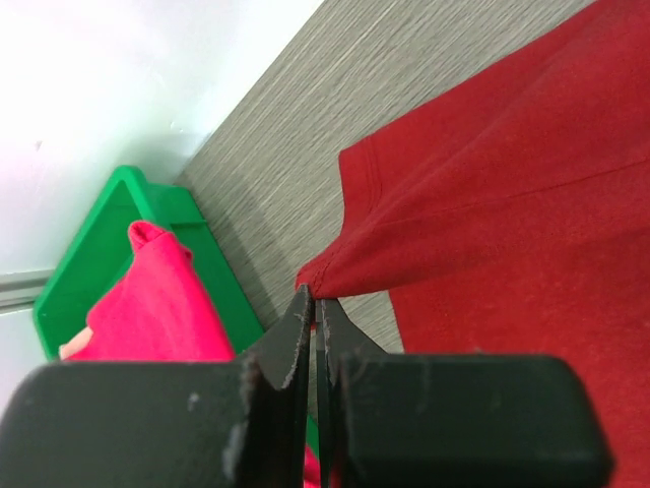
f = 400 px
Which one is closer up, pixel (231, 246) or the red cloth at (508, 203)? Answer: The red cloth at (508, 203)
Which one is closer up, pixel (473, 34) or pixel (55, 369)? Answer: Pixel (55, 369)
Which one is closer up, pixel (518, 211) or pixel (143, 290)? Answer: Pixel (518, 211)
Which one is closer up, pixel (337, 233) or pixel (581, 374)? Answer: Pixel (581, 374)
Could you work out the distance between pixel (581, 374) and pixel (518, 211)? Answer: 8.9 centimetres
